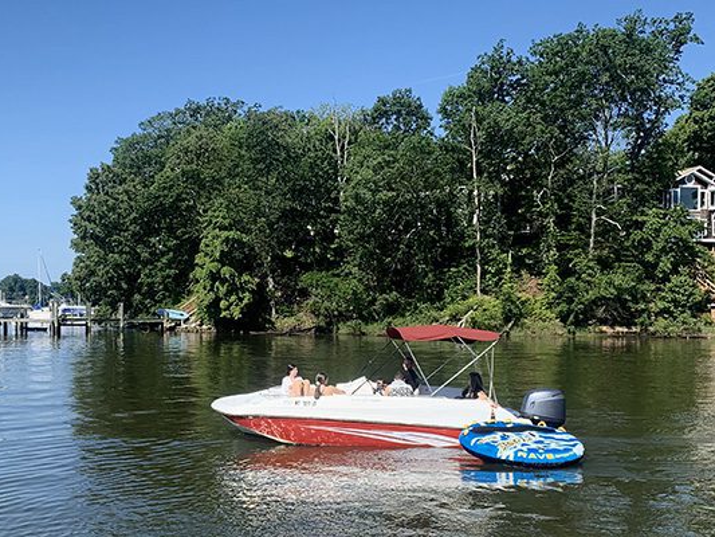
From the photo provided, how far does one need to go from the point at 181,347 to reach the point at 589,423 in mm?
32861

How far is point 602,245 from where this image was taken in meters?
66.4

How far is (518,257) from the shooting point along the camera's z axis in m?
68.7

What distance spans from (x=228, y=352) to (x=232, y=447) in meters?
26.7

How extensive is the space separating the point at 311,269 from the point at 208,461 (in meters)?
54.3

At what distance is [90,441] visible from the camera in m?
19.3

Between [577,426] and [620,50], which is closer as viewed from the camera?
[577,426]

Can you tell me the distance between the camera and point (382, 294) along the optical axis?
6523 centimetres

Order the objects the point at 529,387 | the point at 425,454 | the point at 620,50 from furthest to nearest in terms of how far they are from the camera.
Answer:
the point at 620,50, the point at 529,387, the point at 425,454

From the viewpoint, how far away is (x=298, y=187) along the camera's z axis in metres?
68.5

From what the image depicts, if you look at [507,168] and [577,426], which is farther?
[507,168]

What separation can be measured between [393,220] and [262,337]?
15125 millimetres

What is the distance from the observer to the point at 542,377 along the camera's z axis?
31.4 m

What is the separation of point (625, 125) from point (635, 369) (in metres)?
35.3

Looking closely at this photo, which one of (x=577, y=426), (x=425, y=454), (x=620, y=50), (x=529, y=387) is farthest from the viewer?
(x=620, y=50)

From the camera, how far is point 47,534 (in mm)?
12380

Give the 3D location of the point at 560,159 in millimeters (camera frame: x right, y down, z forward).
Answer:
(17356, -9367, 68913)

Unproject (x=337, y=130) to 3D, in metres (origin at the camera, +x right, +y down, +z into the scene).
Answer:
(-1.88, -12.85, 75.40)

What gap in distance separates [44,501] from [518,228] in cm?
6128

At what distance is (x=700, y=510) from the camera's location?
44.0 feet

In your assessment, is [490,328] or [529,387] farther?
[490,328]

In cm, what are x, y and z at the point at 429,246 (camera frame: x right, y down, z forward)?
(610, -186, 6780)

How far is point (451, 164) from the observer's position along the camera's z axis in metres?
66.6
